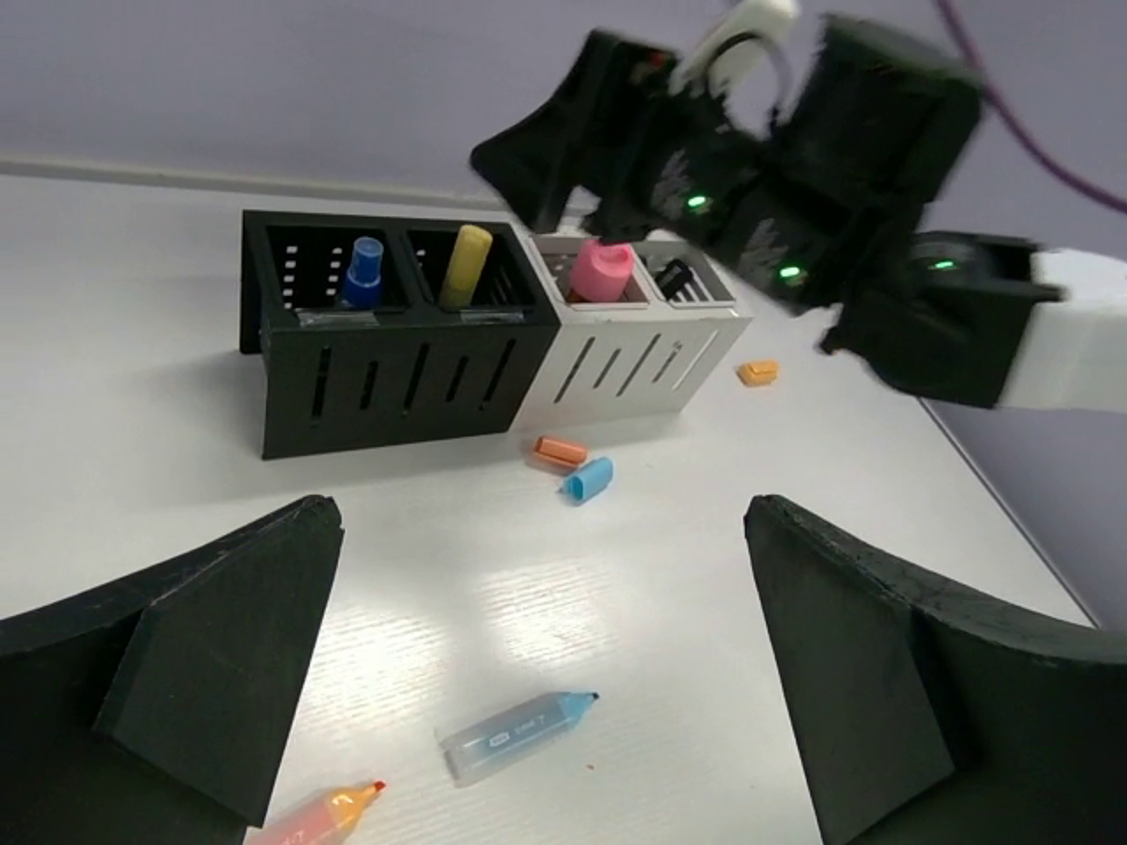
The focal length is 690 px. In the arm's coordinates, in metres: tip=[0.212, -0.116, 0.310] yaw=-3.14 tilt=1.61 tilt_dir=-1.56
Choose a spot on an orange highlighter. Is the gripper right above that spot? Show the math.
Orange highlighter: pixel (326, 819)
Spot straight below the gripper: (363, 814)
Offset right in the picture ~ -0.018 m
Offset up in the picture ~ -0.004 m
Picture right, in the arm's axes = (cos(yaw), sin(yaw)) = (cos(-3.14), sin(-3.14)) = (-1.000, -0.002)
Picture up, in the arm's axes = (-sin(yaw), cos(yaw)) = (0.002, -1.000)
Move = offset right * picture right + offset up * picture up = -0.018 * (-1.000, -0.002) + (-0.004) * (0.002, -1.000) = (0.018, 0.004) m
Goal = tip + move = (0.212, -0.116) + (0.018, 0.004) = (0.230, -0.112) m
Distance to move = sqrt(0.018**2 + 0.004**2) = 0.018 m
Lined up (within 0.02 m)? 0.018 < 0.02, so yes
